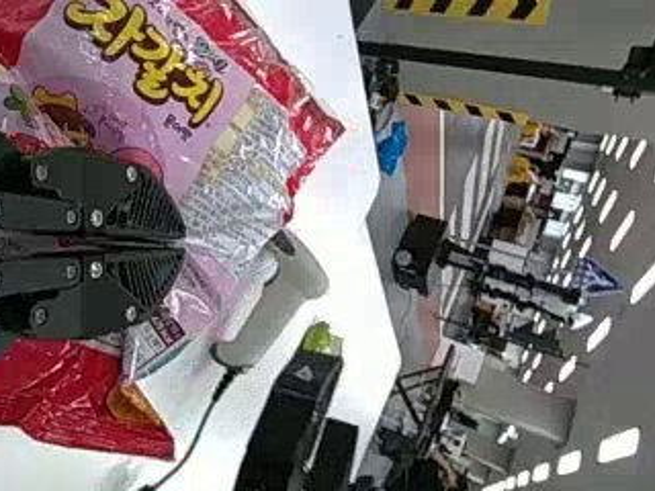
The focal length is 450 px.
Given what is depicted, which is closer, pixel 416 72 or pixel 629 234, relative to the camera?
pixel 416 72

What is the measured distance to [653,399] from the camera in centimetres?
503.3

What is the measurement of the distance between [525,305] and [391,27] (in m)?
2.605

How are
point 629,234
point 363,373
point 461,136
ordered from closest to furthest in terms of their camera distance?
point 363,373
point 461,136
point 629,234

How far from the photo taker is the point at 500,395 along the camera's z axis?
884.9cm

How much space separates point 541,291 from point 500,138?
4.795 metres

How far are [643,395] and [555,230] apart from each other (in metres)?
7.504

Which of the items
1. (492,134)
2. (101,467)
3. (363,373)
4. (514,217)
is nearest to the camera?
(101,467)

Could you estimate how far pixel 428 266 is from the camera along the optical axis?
376.1 cm

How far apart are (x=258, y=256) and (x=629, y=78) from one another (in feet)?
4.305

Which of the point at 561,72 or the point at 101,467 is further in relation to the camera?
the point at 561,72

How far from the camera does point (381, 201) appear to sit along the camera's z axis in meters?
3.206

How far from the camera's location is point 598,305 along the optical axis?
820.5 centimetres

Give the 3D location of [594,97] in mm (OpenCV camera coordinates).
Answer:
(1325, -738, 2192)

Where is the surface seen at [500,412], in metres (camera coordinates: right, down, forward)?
(3.384, 3.270, 8.690)

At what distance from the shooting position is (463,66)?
4.850 feet

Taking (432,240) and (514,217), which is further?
(514,217)

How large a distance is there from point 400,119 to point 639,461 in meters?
4.918

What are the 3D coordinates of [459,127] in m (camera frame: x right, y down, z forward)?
(1.401, -1.252, 4.710)

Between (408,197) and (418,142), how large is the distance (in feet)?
1.585

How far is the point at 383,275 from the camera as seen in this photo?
3784 mm

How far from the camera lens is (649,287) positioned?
6186 millimetres

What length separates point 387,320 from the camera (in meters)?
1.372
